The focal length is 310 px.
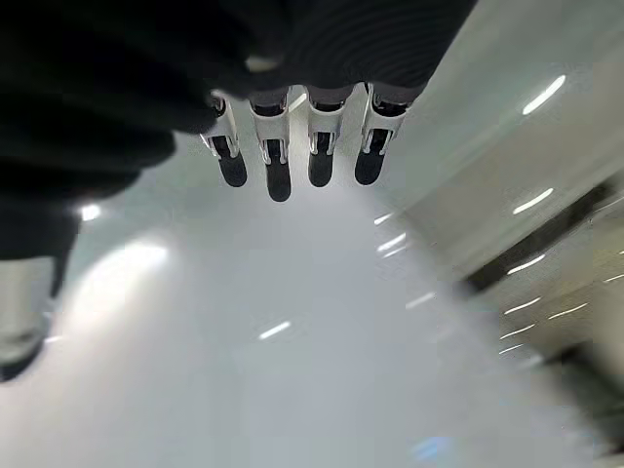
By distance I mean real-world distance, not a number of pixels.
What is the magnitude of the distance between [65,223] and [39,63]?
1.29 inches

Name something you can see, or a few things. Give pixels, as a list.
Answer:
- pale wall (322, 331)

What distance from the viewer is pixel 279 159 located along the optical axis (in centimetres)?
16.2

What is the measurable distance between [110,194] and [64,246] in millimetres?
15

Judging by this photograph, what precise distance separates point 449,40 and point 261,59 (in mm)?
44

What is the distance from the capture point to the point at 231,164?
15.7cm

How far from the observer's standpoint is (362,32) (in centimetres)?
6.2

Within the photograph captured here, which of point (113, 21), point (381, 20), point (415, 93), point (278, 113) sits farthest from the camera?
point (278, 113)

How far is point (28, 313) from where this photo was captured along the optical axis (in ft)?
0.342

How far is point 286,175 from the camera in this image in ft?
0.576

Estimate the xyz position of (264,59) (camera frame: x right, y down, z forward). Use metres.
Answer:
(-0.006, -0.037, 0.061)

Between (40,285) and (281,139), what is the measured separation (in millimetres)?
109

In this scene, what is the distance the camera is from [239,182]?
0.556 ft

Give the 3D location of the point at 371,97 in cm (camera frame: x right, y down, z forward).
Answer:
(2.3, -4.6, 9.5)

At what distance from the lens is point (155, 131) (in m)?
0.061

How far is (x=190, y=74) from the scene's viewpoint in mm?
52

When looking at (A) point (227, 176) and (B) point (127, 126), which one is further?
(A) point (227, 176)

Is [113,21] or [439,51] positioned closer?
[113,21]
